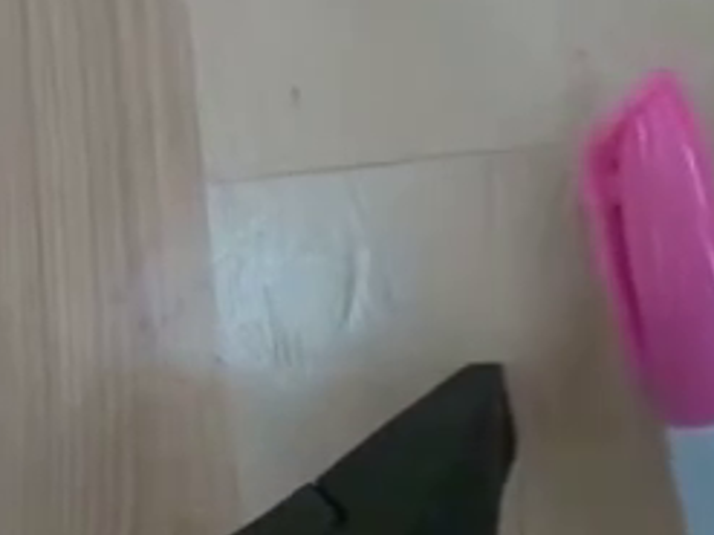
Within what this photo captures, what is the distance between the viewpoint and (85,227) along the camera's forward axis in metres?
0.11

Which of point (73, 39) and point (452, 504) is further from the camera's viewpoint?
point (73, 39)

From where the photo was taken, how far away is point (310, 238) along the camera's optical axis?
0.350ft

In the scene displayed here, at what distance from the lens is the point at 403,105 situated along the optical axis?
10.5cm

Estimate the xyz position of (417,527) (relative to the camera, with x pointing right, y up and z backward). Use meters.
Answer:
(0.005, -0.019, -0.069)

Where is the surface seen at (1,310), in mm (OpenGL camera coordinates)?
(-38, -5, -112)

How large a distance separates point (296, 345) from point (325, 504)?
3.6cm

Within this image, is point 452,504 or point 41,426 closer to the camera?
point 452,504

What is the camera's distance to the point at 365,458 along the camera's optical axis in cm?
8.1

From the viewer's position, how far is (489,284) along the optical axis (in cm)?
10.1

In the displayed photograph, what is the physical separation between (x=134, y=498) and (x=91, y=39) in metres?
0.05

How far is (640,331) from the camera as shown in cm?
9.2

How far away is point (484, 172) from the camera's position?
0.10 m

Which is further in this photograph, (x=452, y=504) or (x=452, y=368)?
(x=452, y=368)

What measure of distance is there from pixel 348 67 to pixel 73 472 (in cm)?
5.4

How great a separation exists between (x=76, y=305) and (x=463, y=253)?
4.3 cm

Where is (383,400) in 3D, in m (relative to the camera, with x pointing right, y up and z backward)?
(0.003, -0.015, -0.105)

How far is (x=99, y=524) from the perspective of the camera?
111 millimetres

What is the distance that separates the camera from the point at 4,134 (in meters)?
0.11

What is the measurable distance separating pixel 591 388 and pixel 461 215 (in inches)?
0.93
